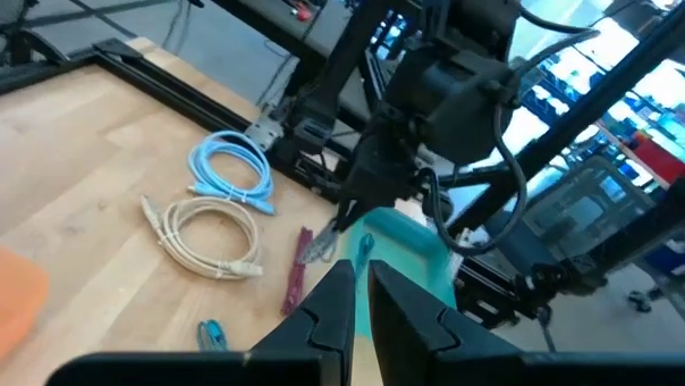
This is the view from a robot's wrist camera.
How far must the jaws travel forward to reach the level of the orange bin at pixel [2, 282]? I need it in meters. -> 0.192
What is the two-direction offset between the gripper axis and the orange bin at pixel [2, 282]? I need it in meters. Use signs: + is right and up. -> (-0.306, -0.122)
